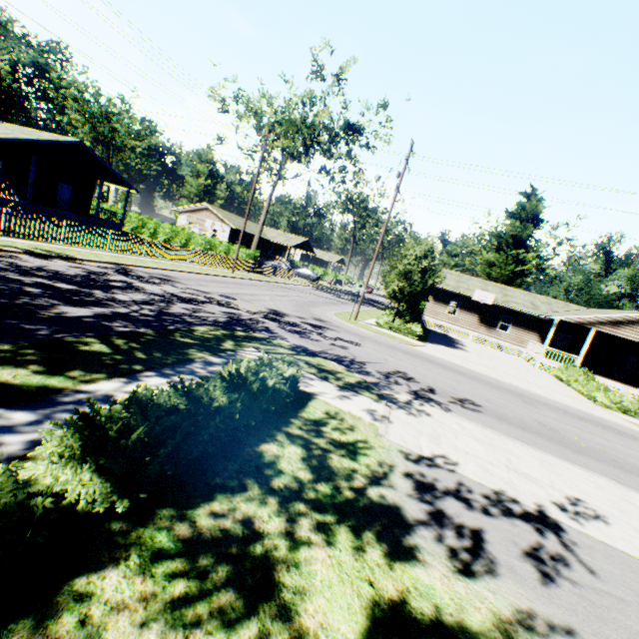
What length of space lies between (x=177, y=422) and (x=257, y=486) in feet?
4.54

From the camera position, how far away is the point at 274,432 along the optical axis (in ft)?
18.9

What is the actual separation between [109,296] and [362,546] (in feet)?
35.8

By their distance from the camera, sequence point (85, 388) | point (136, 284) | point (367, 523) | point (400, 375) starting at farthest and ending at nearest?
point (136, 284)
point (400, 375)
point (85, 388)
point (367, 523)

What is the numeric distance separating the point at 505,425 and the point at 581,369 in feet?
59.9

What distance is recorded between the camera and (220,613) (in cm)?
278

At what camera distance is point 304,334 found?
1377cm

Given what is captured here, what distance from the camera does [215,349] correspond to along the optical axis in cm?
861

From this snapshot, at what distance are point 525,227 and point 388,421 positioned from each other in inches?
1694

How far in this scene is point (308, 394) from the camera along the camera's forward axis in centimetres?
757

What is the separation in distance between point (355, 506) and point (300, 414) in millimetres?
2444

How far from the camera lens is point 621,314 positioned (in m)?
23.7

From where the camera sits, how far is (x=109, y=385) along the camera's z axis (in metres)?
5.47

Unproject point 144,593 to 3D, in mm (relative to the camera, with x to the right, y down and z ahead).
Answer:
(-1509, 2361, 2752)

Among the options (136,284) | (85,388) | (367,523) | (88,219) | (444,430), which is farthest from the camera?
(88,219)

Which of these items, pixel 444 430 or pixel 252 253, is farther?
pixel 252 253

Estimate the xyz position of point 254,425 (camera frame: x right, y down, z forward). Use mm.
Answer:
(-1185, 1927, 5789)

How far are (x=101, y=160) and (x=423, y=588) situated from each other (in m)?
34.4

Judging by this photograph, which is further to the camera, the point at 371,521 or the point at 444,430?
the point at 444,430

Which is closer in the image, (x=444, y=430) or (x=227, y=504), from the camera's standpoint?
(x=227, y=504)

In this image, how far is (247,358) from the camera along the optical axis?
20.7 feet

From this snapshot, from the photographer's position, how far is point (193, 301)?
540 inches

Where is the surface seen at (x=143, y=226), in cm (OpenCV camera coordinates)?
(-2136, -1131, 3872)
